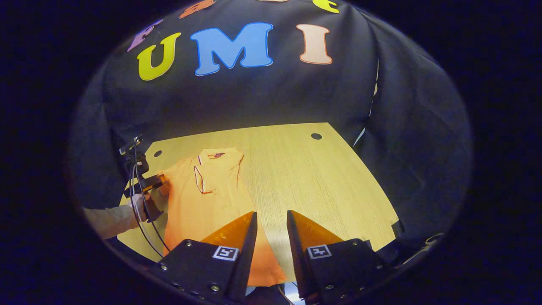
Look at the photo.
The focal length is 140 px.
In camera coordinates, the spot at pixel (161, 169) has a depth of 458 mm.
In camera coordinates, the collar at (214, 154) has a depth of 533 mm.
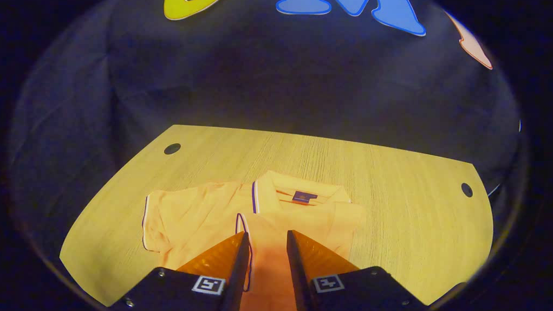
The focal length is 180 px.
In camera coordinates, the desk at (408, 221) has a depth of 212 mm.
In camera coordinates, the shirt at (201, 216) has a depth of 249 mm.
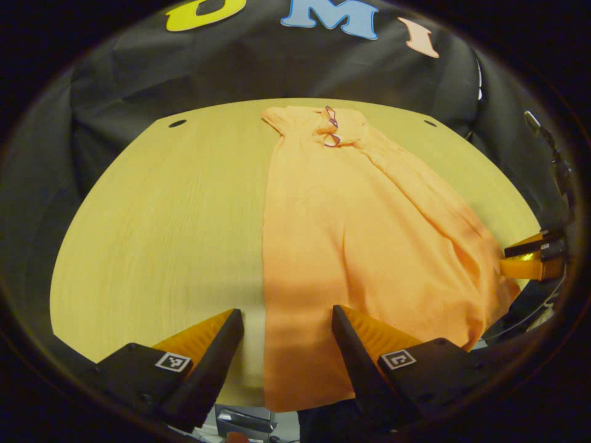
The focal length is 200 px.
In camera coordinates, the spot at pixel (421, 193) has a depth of 255 mm.
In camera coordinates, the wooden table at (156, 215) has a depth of 224 mm.
